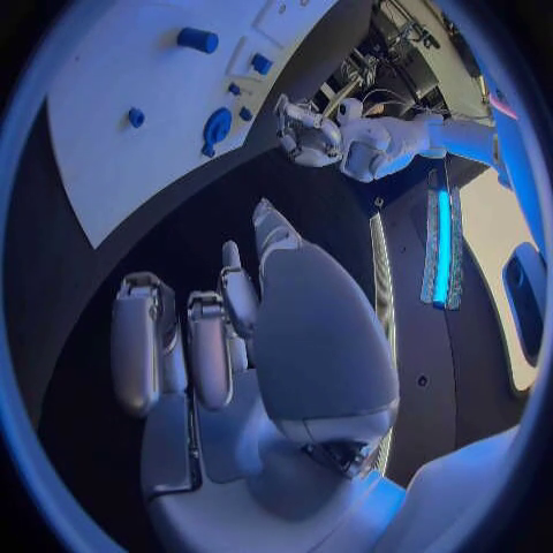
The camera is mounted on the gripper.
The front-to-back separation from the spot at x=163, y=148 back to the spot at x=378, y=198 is 221.7 cm.
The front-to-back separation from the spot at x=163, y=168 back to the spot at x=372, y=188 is 215.5 cm.
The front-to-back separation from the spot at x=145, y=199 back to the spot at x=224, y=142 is 9.6 cm.
